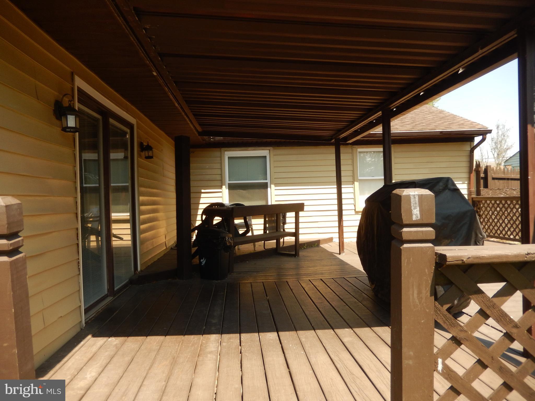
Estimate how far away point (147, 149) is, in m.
5.456
